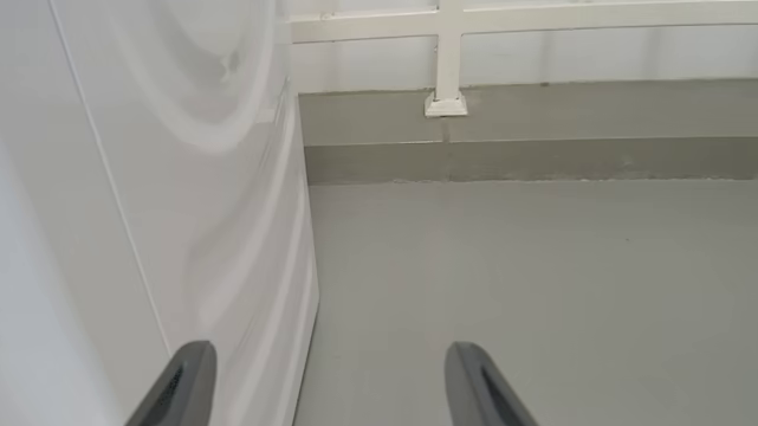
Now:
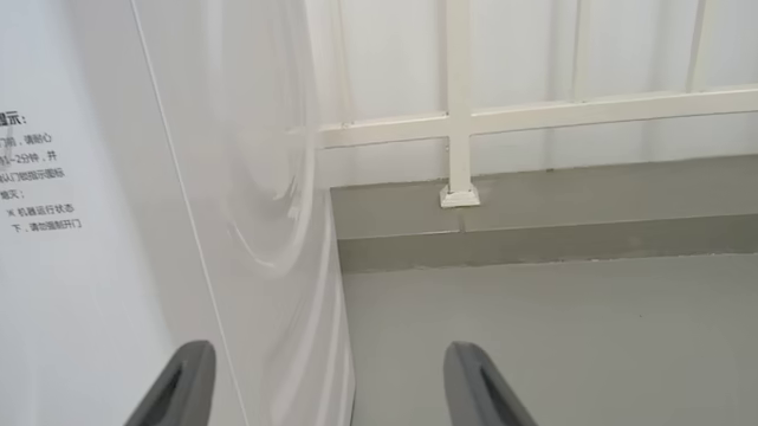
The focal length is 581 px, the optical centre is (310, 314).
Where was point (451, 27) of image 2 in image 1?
out of view
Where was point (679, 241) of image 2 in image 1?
[674, 164]
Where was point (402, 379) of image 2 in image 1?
[370, 296]
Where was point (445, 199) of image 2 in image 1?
[430, 107]
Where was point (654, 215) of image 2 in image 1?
[651, 134]
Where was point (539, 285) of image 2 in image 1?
[523, 204]
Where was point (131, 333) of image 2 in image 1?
out of view
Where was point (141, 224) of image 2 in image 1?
out of view
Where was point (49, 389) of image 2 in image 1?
out of view
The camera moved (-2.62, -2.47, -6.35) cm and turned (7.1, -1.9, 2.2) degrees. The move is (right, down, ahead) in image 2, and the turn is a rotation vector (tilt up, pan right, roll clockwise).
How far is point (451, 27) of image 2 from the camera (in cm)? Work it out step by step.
Match in image 1: out of view, so can't triangulate
Depth: about 100.9 cm
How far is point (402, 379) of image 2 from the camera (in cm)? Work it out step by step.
Match in image 1: (370, 296)
Lens distortion: small
Corrected for the turn = (370, 296) rotated by (-7.1, 1.9, -2.2) degrees = (390, 366)
Disparity in y = 366 - 379 = -13 px
Pixels from centre = 366 - 314 = 52 px
Depth = (focal length * move down - pixels from centre * move ahead) / disparity = (581 * (-2.47) - 52 * (-6.35)) / (-13) = (-1435.07 - (-330.2)) / (-13) = -1104.87 / (-13) = 85.0 cm
